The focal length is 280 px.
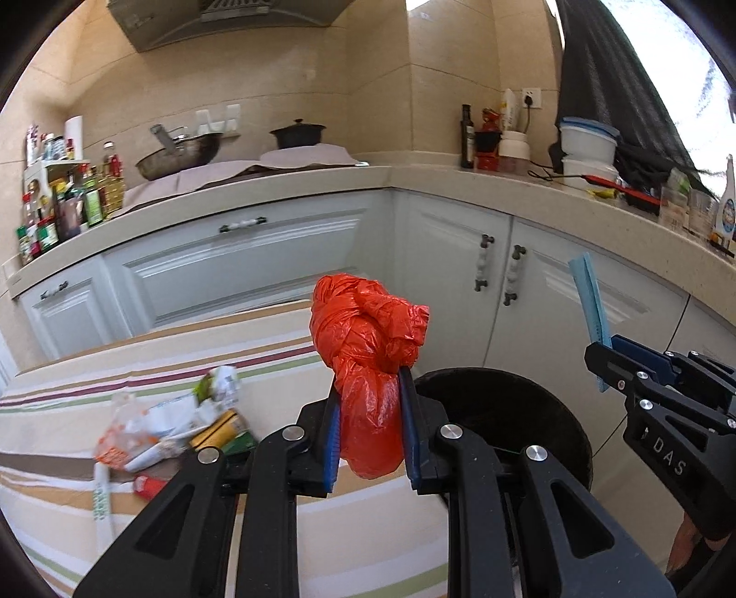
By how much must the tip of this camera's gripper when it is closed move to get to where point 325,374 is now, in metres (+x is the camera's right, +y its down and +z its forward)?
(-0.048, 0.033, 0.153)

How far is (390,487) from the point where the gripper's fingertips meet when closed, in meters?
0.104

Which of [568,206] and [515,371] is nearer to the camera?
[568,206]

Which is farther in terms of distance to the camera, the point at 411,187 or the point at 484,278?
the point at 411,187

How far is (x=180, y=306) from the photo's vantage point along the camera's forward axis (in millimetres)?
610

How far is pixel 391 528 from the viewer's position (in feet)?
0.475

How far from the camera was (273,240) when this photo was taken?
26.05 inches

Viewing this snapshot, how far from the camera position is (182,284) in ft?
1.934

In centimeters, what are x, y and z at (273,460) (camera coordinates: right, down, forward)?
(-2.7, 4.1, 6.5)

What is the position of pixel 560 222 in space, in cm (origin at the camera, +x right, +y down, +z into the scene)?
(27.9, -12.9, 33.8)

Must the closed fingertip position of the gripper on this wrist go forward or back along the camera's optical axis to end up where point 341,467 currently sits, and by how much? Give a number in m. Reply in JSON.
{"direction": "forward", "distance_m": 0.059}

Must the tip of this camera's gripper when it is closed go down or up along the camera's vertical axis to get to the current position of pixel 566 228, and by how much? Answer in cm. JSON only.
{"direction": "up", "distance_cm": 15.4}

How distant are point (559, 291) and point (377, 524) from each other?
0.434 m

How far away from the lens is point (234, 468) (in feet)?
0.214

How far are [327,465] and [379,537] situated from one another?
12.6 cm

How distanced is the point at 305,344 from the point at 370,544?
0.235 metres

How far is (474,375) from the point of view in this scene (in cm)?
37.4

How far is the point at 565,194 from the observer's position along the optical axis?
1.020 feet

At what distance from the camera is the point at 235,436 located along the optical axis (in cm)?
19.7

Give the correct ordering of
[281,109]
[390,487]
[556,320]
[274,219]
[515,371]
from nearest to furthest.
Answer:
[390,487], [556,320], [515,371], [274,219], [281,109]

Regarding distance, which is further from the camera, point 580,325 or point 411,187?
point 411,187

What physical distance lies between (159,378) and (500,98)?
4.347 ft

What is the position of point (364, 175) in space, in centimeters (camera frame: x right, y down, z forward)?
(-2.2, -34.7, 67.7)

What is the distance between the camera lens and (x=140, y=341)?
1.076ft

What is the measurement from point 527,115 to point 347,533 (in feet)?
3.975

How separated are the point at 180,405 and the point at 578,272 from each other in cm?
32.4

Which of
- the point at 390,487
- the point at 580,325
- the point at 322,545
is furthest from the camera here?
the point at 580,325
